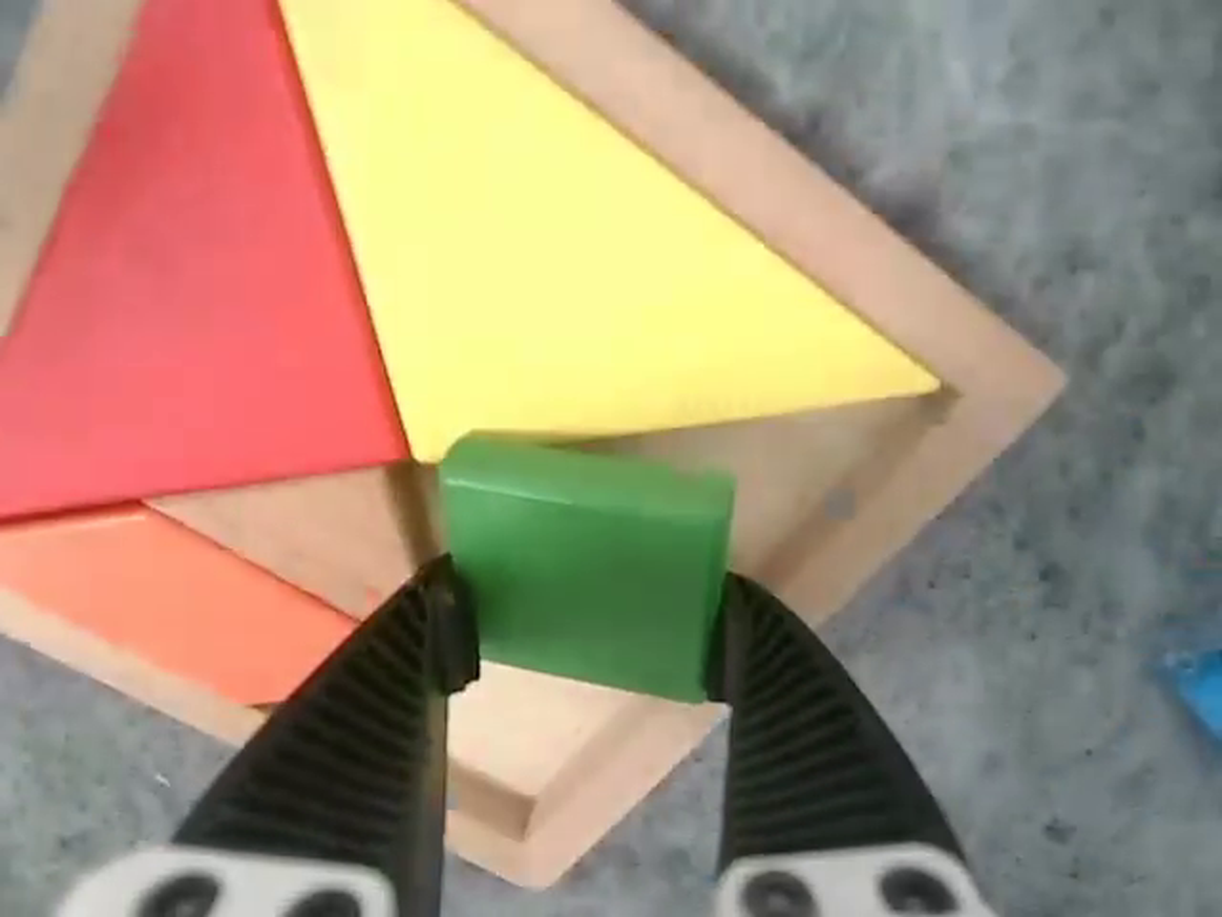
1. To lose sight of the big red triangle at pixel column 188, row 348 as quickly as possible by panning, which way should the camera go, right or left?
Right.
2. Loading items starting from the right side of the image, is the big red triangle at pixel column 188, row 348 loaded after or before the big yellow triangle at pixel column 558, row 291?
After.
